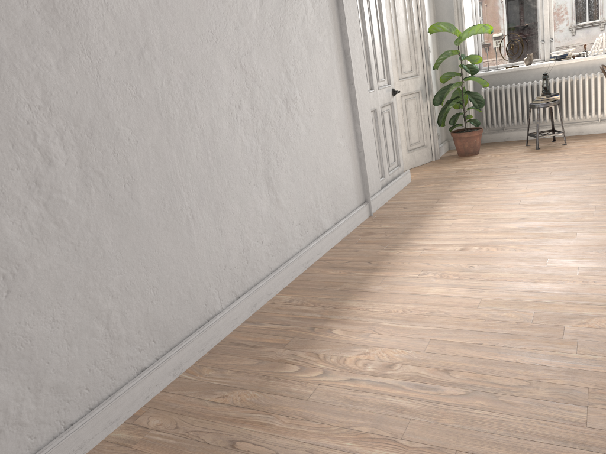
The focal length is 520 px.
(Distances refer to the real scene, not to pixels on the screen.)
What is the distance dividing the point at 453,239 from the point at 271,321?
1580mm

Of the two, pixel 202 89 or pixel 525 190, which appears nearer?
pixel 202 89

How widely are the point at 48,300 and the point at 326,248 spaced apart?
2.31 metres

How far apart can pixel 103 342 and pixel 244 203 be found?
1.22 metres

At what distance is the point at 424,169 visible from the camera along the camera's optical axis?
6290 mm

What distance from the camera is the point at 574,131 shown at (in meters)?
6.67

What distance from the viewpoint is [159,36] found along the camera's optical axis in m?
2.57

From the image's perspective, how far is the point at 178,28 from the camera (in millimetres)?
2686

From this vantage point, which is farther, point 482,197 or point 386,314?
point 482,197

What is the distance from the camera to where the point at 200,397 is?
242cm

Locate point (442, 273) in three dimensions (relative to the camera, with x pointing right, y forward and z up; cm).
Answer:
(88, 328, -27)

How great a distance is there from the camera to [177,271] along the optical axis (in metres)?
2.68

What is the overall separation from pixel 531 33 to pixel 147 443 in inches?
266

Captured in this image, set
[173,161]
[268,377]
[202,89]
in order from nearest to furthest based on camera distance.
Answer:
[268,377], [173,161], [202,89]

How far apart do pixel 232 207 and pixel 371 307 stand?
0.99 meters

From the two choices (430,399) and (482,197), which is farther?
(482,197)

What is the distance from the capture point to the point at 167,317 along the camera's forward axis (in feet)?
8.56

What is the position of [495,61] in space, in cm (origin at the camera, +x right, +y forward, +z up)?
(259, 707, 229)

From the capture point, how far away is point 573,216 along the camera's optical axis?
3.87m

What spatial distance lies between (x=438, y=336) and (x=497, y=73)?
5.30 meters

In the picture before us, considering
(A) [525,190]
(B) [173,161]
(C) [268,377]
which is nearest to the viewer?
(C) [268,377]

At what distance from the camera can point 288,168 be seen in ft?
11.9

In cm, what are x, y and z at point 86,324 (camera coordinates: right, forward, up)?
(-91, 220, -39)
